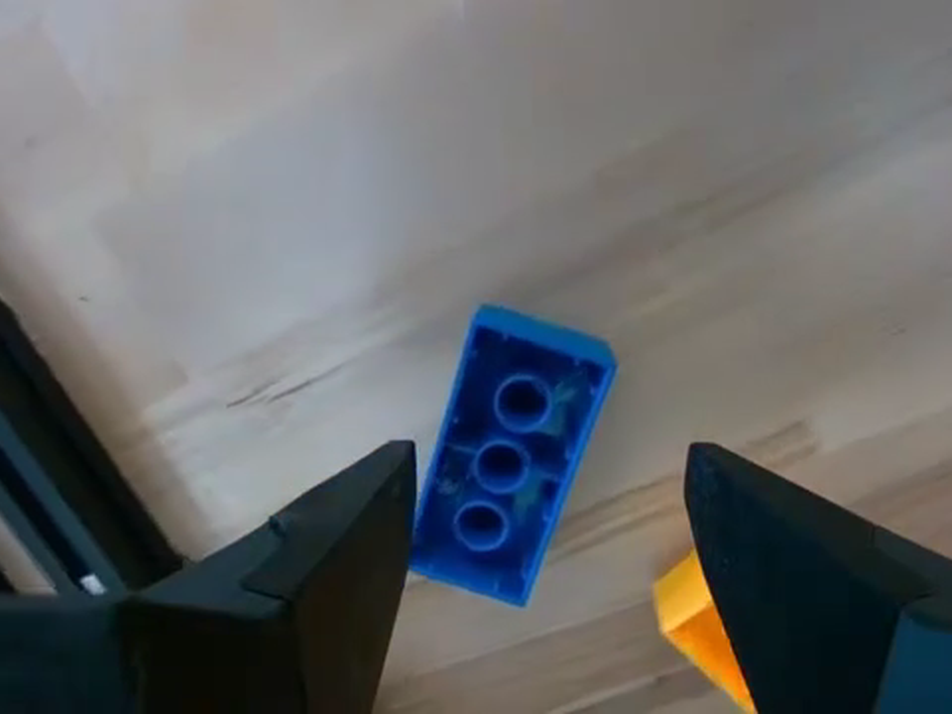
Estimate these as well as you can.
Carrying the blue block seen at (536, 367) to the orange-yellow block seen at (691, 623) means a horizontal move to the right in the frame.
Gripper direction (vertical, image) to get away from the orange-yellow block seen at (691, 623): up.
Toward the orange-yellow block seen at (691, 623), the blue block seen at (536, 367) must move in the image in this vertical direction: down.
